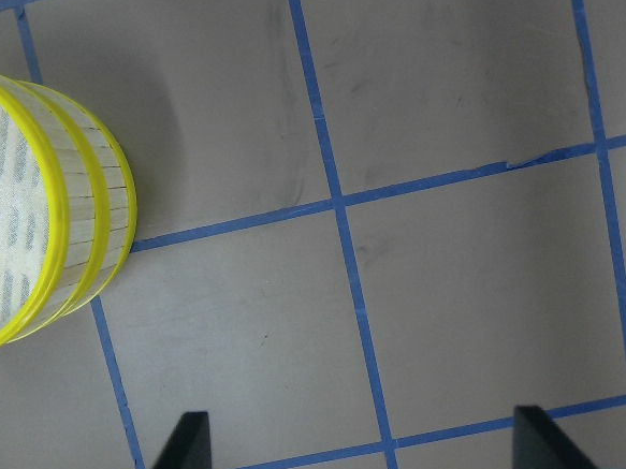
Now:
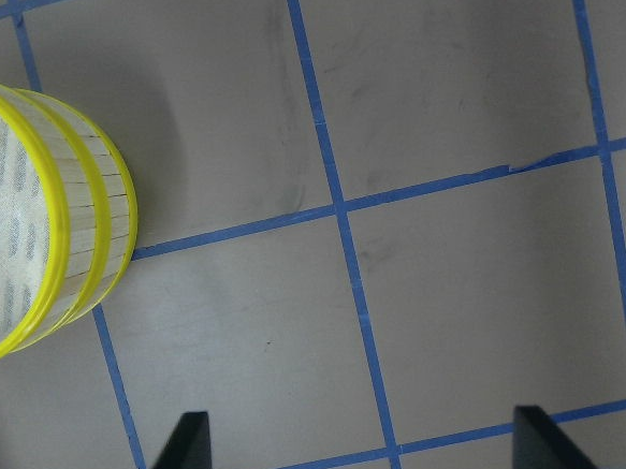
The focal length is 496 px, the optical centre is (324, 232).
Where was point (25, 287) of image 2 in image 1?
[23, 276]
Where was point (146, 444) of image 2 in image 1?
[143, 436]
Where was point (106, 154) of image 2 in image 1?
[106, 146]
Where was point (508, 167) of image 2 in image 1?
[505, 164]
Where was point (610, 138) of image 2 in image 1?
[607, 136]
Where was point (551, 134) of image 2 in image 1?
[549, 131]
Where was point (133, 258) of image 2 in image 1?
[132, 250]
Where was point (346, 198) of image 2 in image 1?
[344, 192]
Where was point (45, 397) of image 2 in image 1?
[43, 388]
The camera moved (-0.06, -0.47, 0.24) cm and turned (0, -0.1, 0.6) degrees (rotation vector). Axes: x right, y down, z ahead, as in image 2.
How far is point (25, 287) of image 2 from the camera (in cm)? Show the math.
In image 1: (23, 276)
Lens distortion: small
Without the rotation = (23, 276) rotated by (0, 0.1, -0.6) degrees = (25, 279)
Parallax in y = 279 − 287 = -8 px, too small to triangulate
Depth by eye ≈ 35.3 cm
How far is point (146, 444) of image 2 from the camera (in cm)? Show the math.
In image 1: (143, 436)
Lens distortion: small
Without the rotation = (143, 436) rotated by (0, 0.1, -0.6) degrees = (146, 438)
Parallax in y = 438 − 444 = -6 px, too small to triangulate
Depth by eye ≈ 48.4 cm
